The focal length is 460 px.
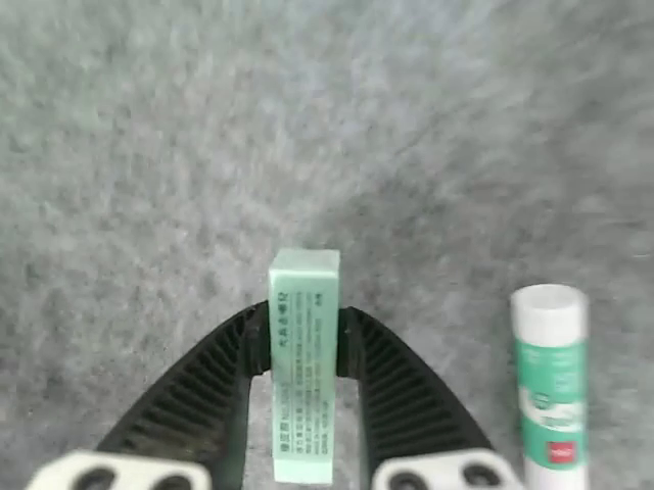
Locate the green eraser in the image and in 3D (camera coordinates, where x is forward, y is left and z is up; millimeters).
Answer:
(304, 378), at (122, 9, -35)

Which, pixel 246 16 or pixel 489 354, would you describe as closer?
pixel 246 16

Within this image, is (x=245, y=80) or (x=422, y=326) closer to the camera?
(x=245, y=80)

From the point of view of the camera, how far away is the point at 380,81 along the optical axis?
0.132m

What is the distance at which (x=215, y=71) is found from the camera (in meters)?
0.130

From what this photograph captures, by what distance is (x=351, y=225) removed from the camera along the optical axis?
0.145 m

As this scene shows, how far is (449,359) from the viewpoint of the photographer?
16.0 centimetres

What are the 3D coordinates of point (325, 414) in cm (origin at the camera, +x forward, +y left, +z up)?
(12.5, 0.3, -4.6)

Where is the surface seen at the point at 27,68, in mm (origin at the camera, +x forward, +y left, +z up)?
(127, 86, 49)

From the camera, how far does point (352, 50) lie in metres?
0.130

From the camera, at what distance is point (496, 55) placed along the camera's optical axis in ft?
0.432

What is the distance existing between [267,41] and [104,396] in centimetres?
12.7

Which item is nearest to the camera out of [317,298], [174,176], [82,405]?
[317,298]

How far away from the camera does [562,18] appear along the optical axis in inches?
5.10

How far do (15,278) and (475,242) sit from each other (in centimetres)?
14.6

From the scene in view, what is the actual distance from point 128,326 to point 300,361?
2.62 inches

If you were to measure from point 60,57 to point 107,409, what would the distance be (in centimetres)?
11.3

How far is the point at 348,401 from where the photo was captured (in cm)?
16.2
